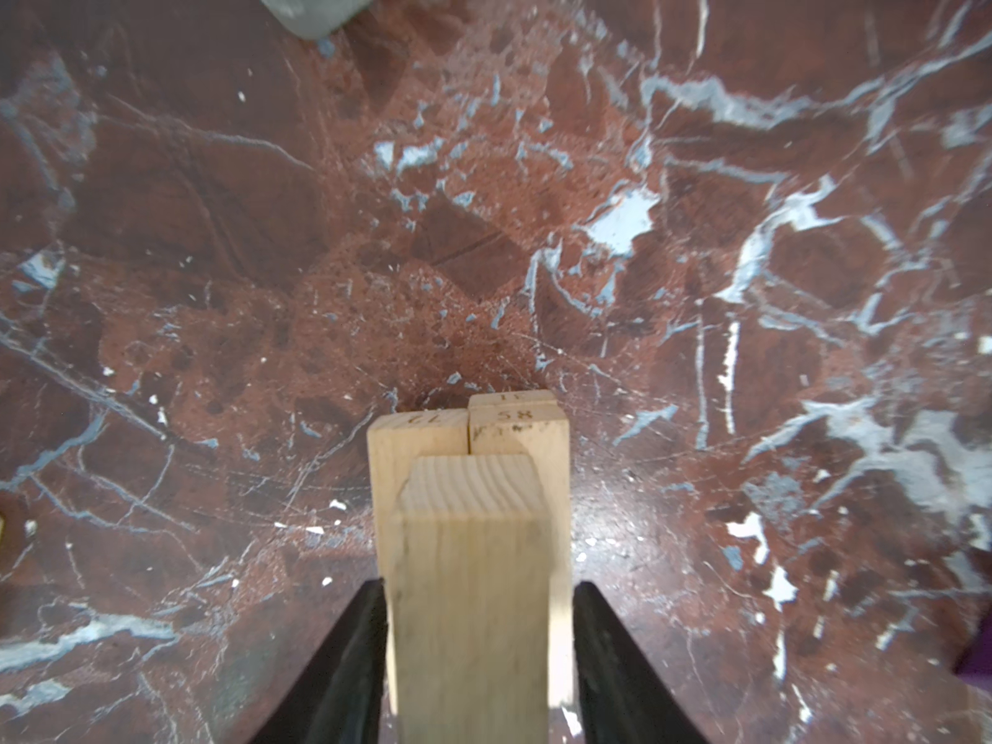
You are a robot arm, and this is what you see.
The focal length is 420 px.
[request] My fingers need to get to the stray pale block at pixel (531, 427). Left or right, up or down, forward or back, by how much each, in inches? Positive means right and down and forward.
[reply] 0.5, -1.2, 0.9
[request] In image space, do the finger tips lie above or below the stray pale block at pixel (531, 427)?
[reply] below
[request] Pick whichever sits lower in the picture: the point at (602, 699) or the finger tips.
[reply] the point at (602, 699)
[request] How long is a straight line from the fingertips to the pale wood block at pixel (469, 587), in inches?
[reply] 0.9
